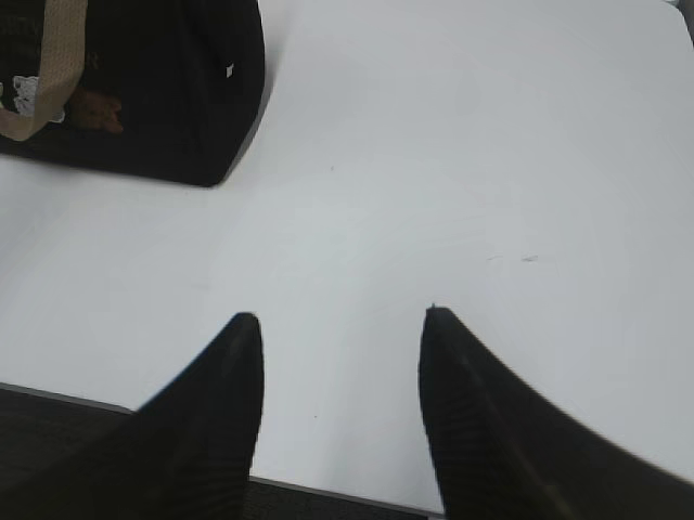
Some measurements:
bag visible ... Yes.
